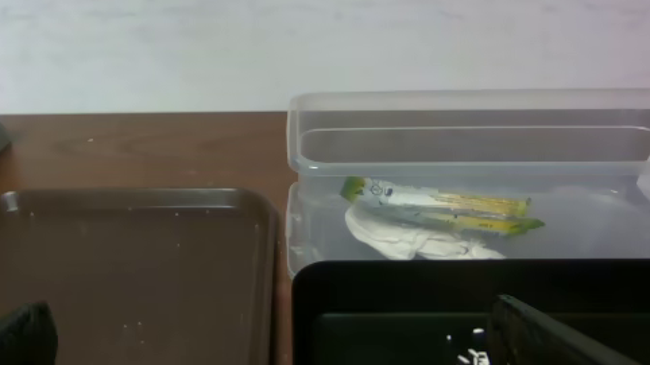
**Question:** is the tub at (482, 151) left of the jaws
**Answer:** no

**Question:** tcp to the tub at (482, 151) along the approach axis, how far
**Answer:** about 0.288 m

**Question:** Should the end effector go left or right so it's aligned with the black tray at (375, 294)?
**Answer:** right

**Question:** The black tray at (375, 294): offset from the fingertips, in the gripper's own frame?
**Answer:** right by 0.077 m, down by 0.126 m and forward by 0.167 m

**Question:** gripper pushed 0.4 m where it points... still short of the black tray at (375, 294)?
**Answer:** no

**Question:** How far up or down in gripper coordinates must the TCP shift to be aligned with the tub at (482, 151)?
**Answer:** down by 0.067 m

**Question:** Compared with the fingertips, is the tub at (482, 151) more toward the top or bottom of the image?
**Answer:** top

